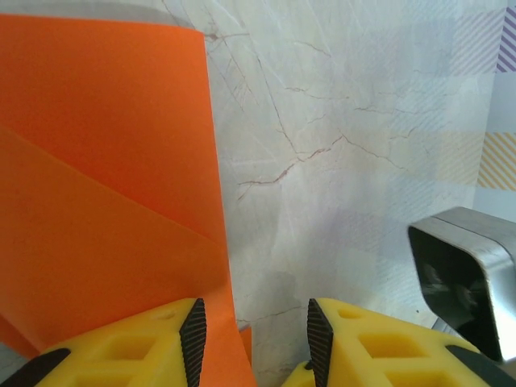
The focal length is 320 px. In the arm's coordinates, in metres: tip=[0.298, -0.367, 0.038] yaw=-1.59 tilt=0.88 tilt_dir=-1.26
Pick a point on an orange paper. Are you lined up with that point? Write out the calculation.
Orange paper: pixel (111, 221)
Where the gripper would land if lowered straight down: (225, 299)
Gap right in the image ≈ -0.034 m
Gap up in the image ≈ 0.032 m
Image right, in the arm's axes = (cos(yaw), sin(yaw)) = (cos(-1.59), sin(-1.59)) = (-0.019, -1.000)
Image up, in the arm's axes = (-sin(yaw), cos(yaw)) = (1.000, -0.019)
Move = gap right * image right + gap up * image up = -0.034 * (-0.019, -1.000) + 0.032 * (1.000, -0.019) = (0.033, 0.033) m
Target = tip + move = (0.298, -0.367) + (0.033, 0.033) = (0.331, -0.334) m
Length of the move = sqrt(0.033^2 + 0.033^2) = 0.047 m
Lined up (within 0.02 m)? 0.047 >= 0.02, so no
